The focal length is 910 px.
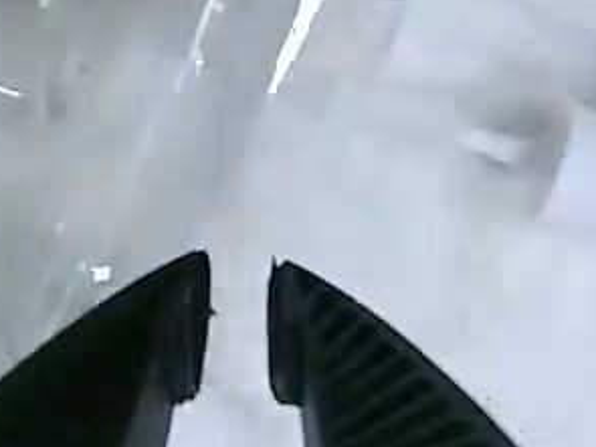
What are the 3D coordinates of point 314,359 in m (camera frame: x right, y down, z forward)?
(0.002, 0.017, 0.117)

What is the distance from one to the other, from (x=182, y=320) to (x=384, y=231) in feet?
0.27

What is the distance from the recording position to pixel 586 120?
0.608ft

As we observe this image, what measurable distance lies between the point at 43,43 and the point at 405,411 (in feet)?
0.38

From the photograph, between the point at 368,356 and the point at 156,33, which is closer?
the point at 368,356

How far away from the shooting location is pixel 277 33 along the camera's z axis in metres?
0.18

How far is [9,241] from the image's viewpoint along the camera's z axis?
0.659 ft

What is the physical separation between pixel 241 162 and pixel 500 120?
0.05m

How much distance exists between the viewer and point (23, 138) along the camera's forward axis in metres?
0.19

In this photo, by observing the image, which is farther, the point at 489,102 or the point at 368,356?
the point at 489,102

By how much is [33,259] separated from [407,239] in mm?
83

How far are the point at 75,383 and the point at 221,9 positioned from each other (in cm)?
9.6

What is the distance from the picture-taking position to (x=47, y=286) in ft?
0.67

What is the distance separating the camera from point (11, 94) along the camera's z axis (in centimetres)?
18.7

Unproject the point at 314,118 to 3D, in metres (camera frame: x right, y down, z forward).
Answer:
(0.003, -0.022, 0.188)

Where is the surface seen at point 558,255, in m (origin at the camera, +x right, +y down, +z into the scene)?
(0.055, 0.007, 0.200)

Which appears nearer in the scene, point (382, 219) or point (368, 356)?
point (368, 356)

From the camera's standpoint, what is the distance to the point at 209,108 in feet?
0.61

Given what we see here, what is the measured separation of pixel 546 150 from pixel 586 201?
14 millimetres

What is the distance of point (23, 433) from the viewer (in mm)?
98

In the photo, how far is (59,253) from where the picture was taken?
202 millimetres
